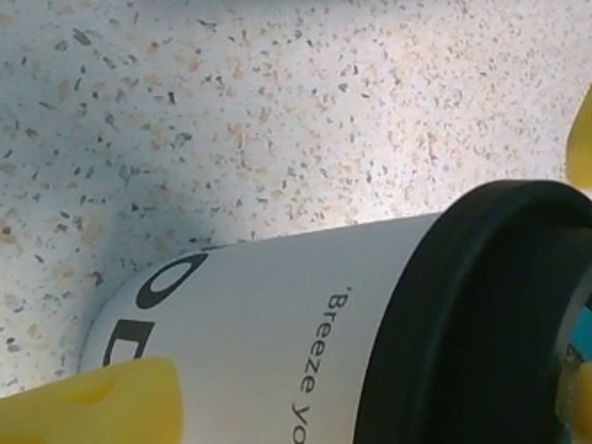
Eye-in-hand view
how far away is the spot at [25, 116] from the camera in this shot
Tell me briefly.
Around 168 millimetres.

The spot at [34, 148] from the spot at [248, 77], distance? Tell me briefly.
Best guess: 70 millimetres.

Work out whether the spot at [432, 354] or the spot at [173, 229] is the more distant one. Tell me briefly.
I'd go with the spot at [173, 229].

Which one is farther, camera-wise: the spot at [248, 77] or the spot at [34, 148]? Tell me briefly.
It would be the spot at [248, 77].

